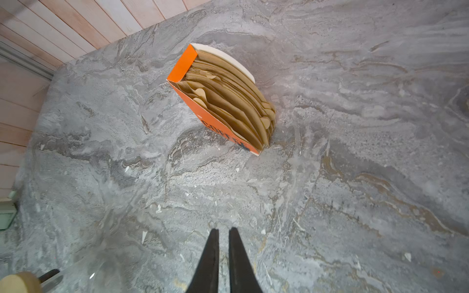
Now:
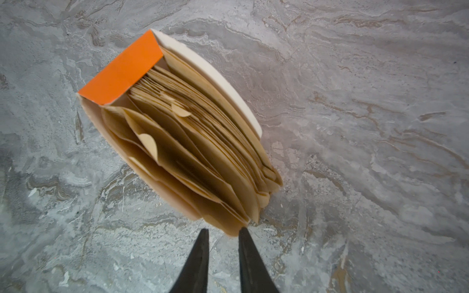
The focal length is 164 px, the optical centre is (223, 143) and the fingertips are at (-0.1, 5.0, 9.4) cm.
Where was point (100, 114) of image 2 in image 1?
[177, 87]
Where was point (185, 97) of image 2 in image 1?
[211, 71]
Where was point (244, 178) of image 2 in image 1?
[250, 108]
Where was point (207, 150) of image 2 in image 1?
[227, 94]
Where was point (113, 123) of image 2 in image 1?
[183, 89]
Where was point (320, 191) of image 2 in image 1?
[307, 115]
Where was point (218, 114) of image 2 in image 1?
[230, 75]
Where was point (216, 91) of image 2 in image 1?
[227, 64]
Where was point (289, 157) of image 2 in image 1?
[283, 102]
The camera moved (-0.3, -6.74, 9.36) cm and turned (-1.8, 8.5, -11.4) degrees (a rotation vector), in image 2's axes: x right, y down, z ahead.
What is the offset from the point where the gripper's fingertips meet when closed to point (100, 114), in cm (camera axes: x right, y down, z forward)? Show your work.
Match in image 1: (177, 87)
Lens distortion: small
With the camera's turn undone = (177, 87) rotated by (1.8, -8.5, 11.4) degrees = (162, 67)
Disparity in x = 162 - 100 = 62 px
Pixels from centre = 162 - 223 = -61 px
Depth = (focal length · move right - pixels from centre · move ahead) / disparity = (164 · (-0.3) - (-61) · 9.36) / 62 = (-49.2 - (-570.96)) / 62 = 521.76 / 62 = 8.4 cm
Right of the camera = (x - centre x) · depth / focal length = (100 - 223) · 8.4 / 164 = -6.3 cm
Down from the camera = (y - centre y) · depth / focal length = (114 - 143) · 8.4 / 164 = -1.5 cm
Offset = (right, down, depth) - fingertips = (-6.3, -1.5, 8.4) - (-0.1, 5.0, 9.4) = (-6.2, -6.5, -1.0) cm
Would the fingertips close on that exact spot? no
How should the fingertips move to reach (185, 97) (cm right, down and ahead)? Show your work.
Match in image 1: (211, 71)
Lens distortion: small, but non-square pixels can throw off triangulation
Depth ≈ 9.7 cm
Right of the camera = (x - centre x) · depth / focal length = (185 - 223) · 9.7 / 164 = -2.2 cm
Down from the camera = (y - centre y) · depth / focal length = (97 - 143) · 9.7 / 164 = -2.7 cm
Offset = (right, down, depth) - fingertips = (-2.2, -2.7, 9.7) - (-0.1, 5.0, 9.4) = (-2.1, -7.7, 0.3) cm
Would the fingertips close on that exact spot? no
